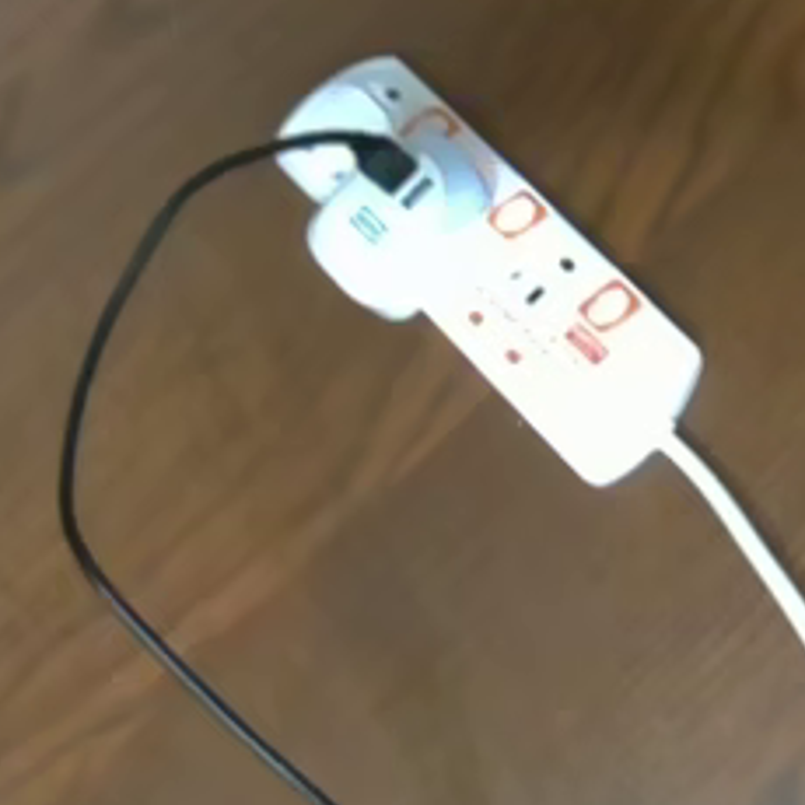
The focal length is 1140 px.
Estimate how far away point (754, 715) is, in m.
0.412
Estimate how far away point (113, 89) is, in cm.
53.8
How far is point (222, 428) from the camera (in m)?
0.492
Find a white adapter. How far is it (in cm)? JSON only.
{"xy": [460, 250], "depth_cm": 44.4}
